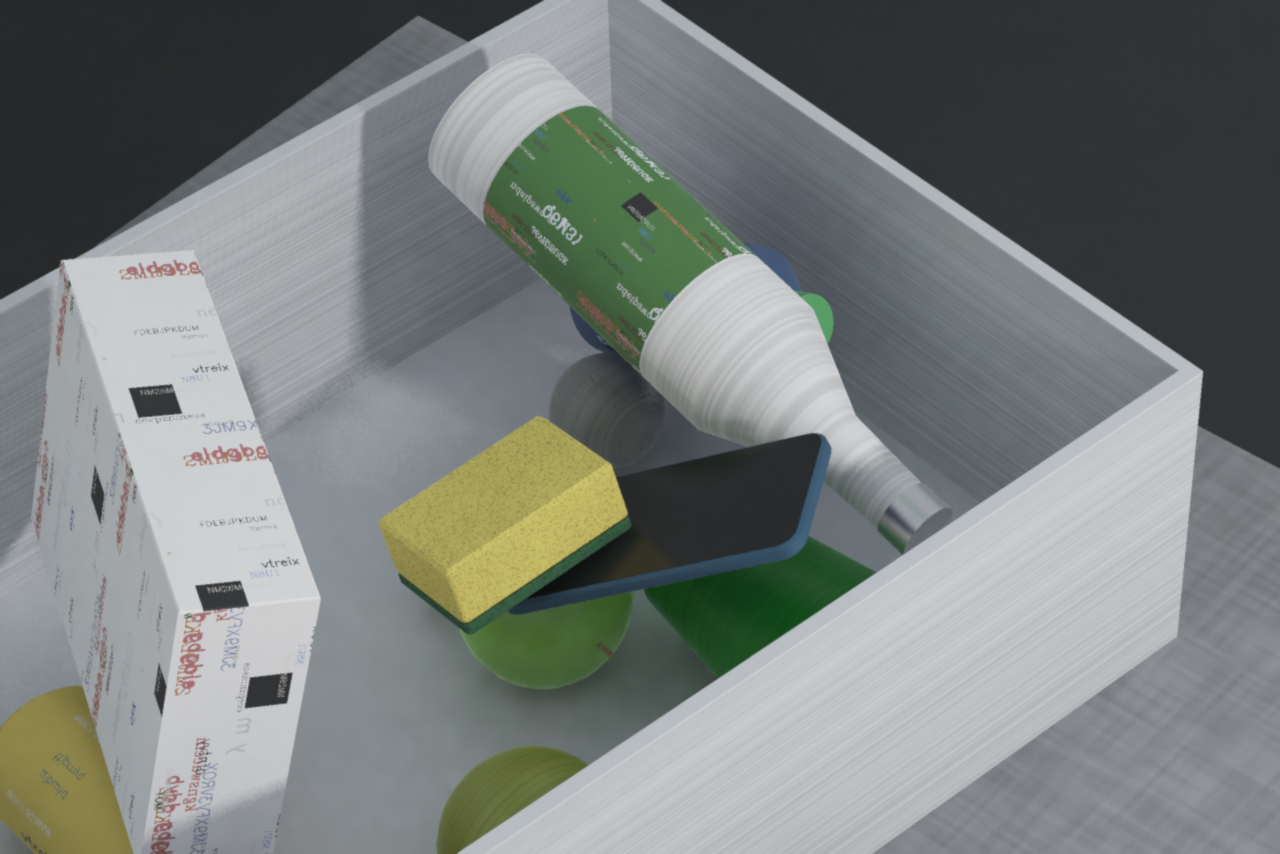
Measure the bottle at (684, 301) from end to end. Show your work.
Real span ≈ 30.5 cm
Edges: (461, 93), (932, 534)
Span in the image = √((932 - 461)² + (534 - 93)²) = 645 px
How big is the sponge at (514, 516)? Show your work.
Real span ≈ 10.3 cm
Edges: (409, 587), (602, 458)
Span in the image = √((602 - 409)² + (587 - 458)²) = 232 px
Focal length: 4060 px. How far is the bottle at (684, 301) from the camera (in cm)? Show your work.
Distance from the camera = focal length × real span / span in the image = 4060 × 30.5 / 645 = 192.0 cm
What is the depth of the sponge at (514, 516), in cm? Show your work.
Distance from the camera = focal length × real span / span in the image = 4060 × 10.3 / 232 = 180.2 cm
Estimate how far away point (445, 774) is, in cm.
184.6
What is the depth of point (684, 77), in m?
1.987
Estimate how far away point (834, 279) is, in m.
1.969
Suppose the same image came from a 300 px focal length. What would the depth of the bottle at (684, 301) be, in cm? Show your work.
Distance from the camera = focal length × real span / span in the image = 300 × 30.5 / 645 = 14.2 cm
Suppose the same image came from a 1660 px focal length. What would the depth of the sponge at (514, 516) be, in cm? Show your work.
Distance from the camera = focal length × real span / span in the image = 1660 × 10.3 / 232 = 73.7 cm
